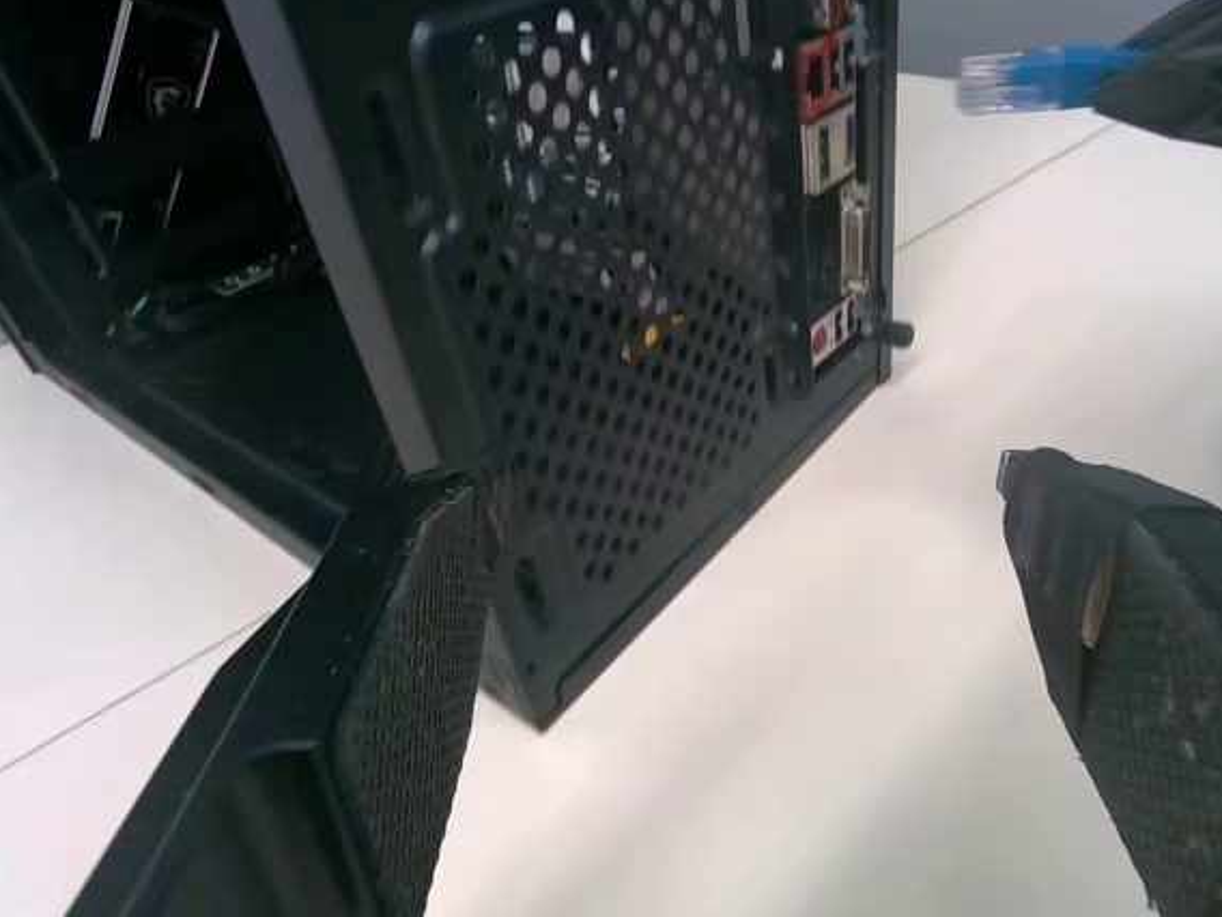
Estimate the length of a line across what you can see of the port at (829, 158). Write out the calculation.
Real size: about 2.2 cm
Edge pixels: (829, 115), (829, 188)
Size in pixels = 188 - 115 = 73 px
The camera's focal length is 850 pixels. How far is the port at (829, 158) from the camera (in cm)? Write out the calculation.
Depth = focal length * real size / size in pixels = 850 * 2.2 / 73 = 25.6 cm
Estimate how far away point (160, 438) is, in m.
0.337
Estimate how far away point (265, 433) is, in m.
0.339
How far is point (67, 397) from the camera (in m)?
0.390
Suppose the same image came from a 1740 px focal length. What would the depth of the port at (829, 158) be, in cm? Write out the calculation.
Depth = focal length * real size / size in pixels = 1740 * 2.2 / 73 = 52.4 cm
